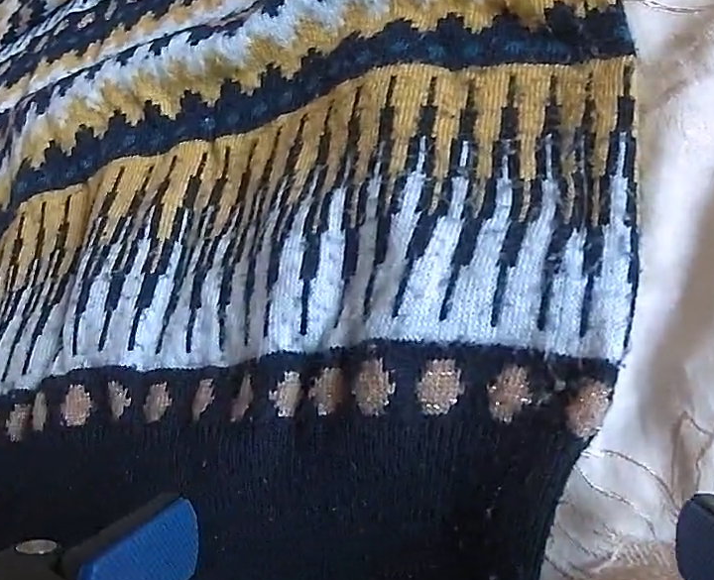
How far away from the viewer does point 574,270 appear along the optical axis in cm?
16.2

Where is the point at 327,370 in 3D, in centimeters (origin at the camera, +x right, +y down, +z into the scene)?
(-0.7, 1.9, 17.8)

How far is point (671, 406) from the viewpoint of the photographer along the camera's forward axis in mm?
152

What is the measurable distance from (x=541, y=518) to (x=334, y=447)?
0.170 feet

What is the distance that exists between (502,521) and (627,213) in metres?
0.076

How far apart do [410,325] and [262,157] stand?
0.086 metres

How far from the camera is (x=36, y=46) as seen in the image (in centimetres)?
35.1

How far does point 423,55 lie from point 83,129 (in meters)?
0.141

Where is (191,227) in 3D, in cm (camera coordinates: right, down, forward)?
(-5.2, -2.0, 22.8)

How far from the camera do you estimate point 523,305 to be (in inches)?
6.44

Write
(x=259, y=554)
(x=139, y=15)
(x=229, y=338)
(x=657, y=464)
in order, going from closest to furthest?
(x=657, y=464) < (x=259, y=554) < (x=229, y=338) < (x=139, y=15)

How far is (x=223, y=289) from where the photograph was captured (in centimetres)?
20.7

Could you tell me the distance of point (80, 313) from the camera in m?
0.220

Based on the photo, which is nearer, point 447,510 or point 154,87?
point 447,510

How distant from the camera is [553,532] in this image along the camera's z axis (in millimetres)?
156

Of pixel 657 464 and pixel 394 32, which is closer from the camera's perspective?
pixel 657 464

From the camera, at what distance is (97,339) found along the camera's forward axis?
0.702 feet

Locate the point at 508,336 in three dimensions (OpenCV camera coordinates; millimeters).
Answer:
(34, 10, 163)

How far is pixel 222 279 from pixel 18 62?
0.760ft

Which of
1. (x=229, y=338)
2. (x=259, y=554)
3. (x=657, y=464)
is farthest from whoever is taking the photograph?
(x=229, y=338)

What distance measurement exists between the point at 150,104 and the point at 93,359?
10.0cm

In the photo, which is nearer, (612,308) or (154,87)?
(612,308)

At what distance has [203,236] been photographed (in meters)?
0.223
